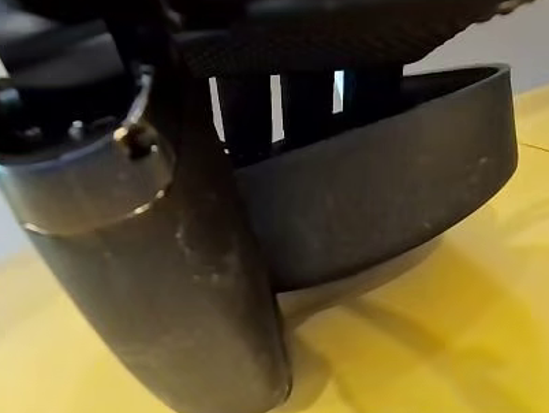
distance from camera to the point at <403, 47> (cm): 7.1
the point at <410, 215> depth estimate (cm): 8.4
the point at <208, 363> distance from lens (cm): 7.1
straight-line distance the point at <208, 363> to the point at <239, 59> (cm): 5.2
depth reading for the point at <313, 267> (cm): 8.3
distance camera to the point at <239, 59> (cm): 6.9
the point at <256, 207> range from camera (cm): 7.8
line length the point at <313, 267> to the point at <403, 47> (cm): 4.3
